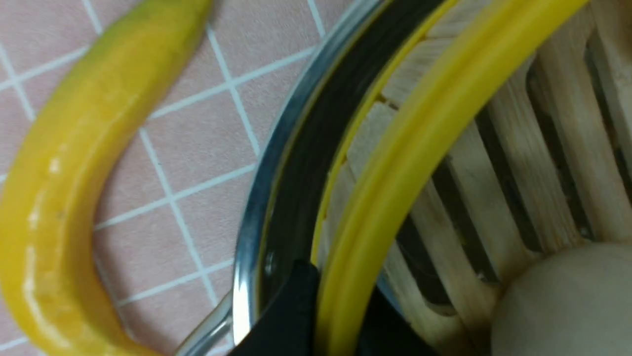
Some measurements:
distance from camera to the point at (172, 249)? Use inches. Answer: ~8.0 in
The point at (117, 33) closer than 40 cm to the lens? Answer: Yes
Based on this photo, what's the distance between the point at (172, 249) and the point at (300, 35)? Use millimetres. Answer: ~111 mm
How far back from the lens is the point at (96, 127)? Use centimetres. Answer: ~17.1 cm
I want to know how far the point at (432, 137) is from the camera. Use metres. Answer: ~0.064 m
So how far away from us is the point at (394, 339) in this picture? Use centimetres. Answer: ~7.8 cm
